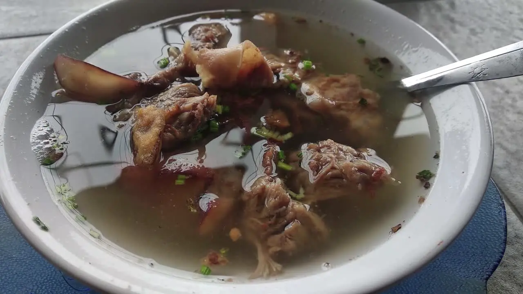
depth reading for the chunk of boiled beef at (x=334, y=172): 20 centimetres
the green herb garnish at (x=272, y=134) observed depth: 22 centimetres
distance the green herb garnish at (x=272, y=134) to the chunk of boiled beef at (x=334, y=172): 3 centimetres
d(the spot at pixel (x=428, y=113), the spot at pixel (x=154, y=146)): 12 centimetres
